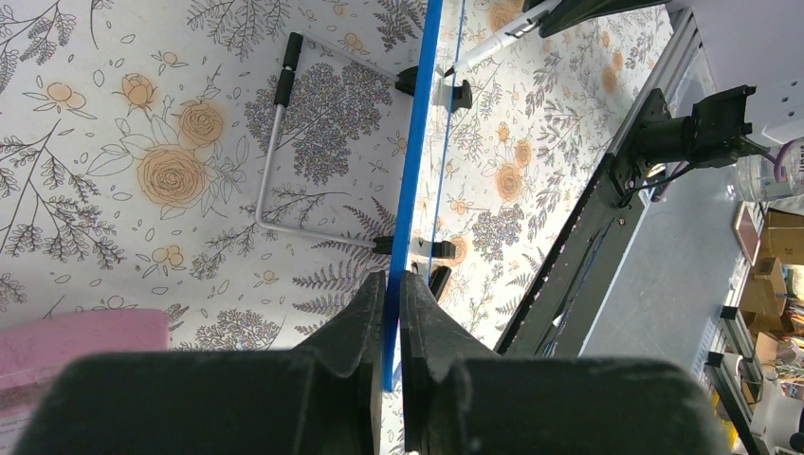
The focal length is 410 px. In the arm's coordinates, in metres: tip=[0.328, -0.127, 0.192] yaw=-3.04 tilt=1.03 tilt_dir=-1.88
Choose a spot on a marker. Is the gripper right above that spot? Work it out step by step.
Marker: at (526, 23)
Going straight down, the gripper lands at: (262, 263)
Offset right in the picture ≈ 0.094 m
Offset up in the picture ≈ 0.135 m
Picture right, in the arm's axes = (cos(yaw), sin(yaw)) = (cos(-3.04), sin(-3.04)) = (-0.995, -0.101)
Picture up, in the arm's axes = (-sin(yaw), cos(yaw)) = (0.101, -0.995)
Move = offset right * picture right + offset up * picture up = 0.094 * (-0.995, -0.101) + 0.135 * (0.101, -0.995) = (-0.080, -0.144) m
New position = tip + move = (0.328, -0.127) + (-0.080, -0.144) = (0.248, -0.271) m
Distance to move = sqrt((-0.080)^2 + (-0.144)^2) = 0.165 m
Lined up (within 0.02 m)? 0.165 >= 0.02, so no
